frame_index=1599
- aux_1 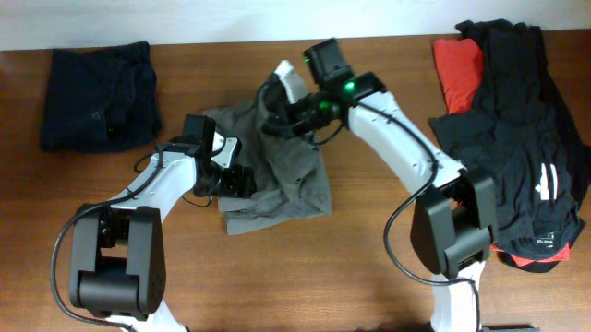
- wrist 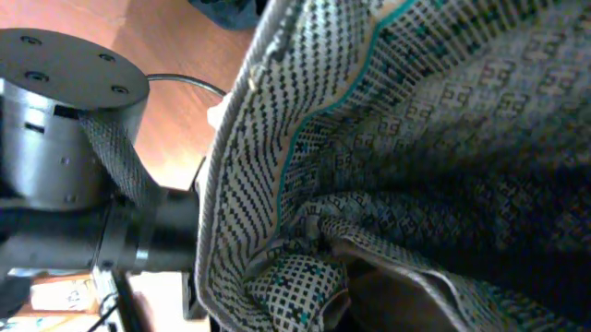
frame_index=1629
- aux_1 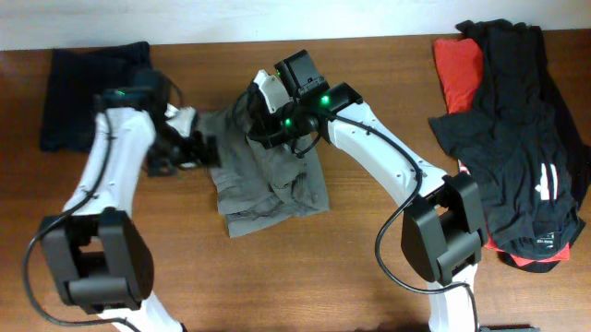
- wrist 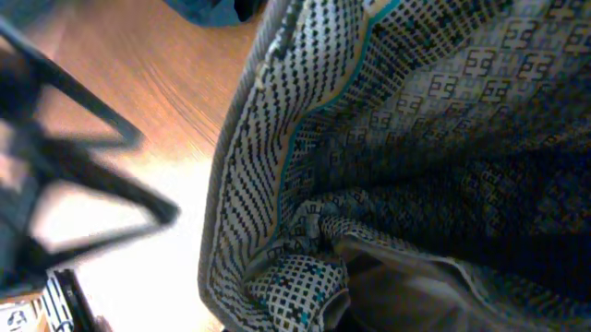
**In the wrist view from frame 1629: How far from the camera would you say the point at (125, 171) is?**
It's about 415 mm away.

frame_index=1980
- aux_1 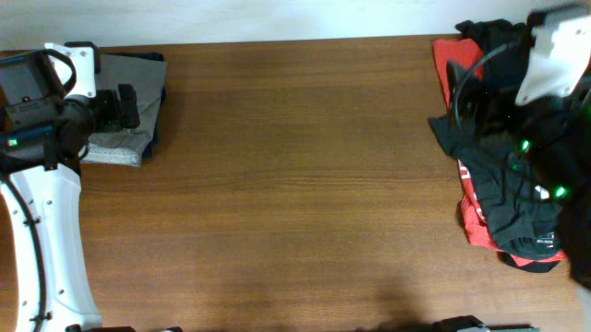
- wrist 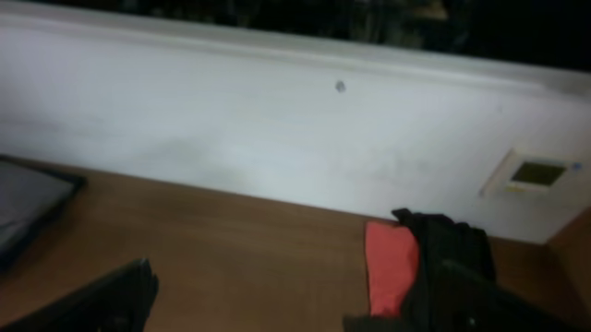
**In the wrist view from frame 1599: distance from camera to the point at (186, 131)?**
Approximately 435 mm.

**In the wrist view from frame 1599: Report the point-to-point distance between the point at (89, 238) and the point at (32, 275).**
About 38 mm apart.

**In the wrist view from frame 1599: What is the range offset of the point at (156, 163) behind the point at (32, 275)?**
Depth difference is 319 mm.

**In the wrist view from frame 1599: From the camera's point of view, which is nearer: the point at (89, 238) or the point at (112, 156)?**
the point at (112, 156)

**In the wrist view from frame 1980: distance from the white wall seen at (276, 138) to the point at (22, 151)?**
Somewhere around 703 mm.

